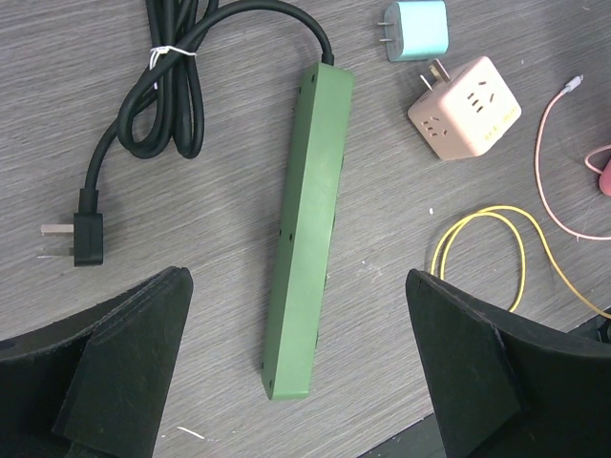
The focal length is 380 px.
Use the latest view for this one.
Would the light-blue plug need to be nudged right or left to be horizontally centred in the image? left
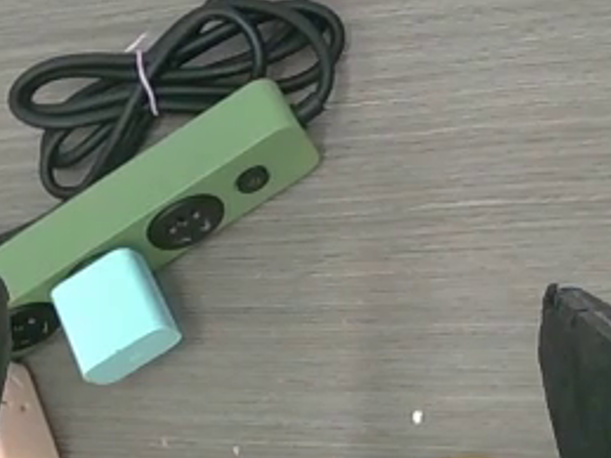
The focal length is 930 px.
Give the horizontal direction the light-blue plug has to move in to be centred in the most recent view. right
